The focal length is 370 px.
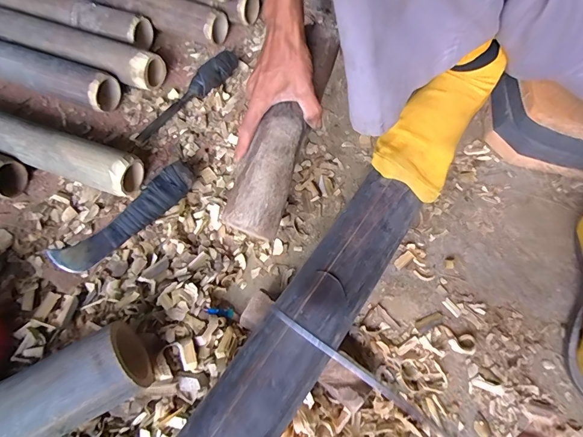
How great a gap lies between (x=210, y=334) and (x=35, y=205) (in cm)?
31.1

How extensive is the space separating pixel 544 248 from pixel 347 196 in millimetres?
267

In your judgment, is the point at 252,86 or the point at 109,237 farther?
the point at 109,237

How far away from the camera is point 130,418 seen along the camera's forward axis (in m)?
0.391

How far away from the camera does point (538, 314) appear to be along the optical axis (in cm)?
45.3

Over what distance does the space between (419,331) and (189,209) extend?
33.2 cm

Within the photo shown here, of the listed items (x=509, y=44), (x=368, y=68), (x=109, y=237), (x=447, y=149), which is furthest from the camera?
(x=109, y=237)

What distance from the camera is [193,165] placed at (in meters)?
0.533

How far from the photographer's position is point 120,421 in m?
0.391

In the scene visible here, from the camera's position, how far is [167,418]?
0.379 metres

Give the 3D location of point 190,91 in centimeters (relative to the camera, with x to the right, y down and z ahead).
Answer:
(-15.5, -19.4, 56.1)

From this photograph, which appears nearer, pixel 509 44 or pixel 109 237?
pixel 509 44

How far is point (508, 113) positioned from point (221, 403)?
1.640 feet

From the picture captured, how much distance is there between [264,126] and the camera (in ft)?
1.392

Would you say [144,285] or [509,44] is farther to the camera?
[144,285]

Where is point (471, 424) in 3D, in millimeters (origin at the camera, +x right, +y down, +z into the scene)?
(199, 228, 404)

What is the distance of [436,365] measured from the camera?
42.9 cm

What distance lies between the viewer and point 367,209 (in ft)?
1.325

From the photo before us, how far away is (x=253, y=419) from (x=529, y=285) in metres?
0.382

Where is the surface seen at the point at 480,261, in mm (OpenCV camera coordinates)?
(248, 56, 479)

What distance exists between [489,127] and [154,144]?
0.492 m

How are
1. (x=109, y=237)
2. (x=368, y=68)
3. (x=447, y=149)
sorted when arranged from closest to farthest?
(x=368, y=68) < (x=447, y=149) < (x=109, y=237)

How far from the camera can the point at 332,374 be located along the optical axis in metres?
0.399
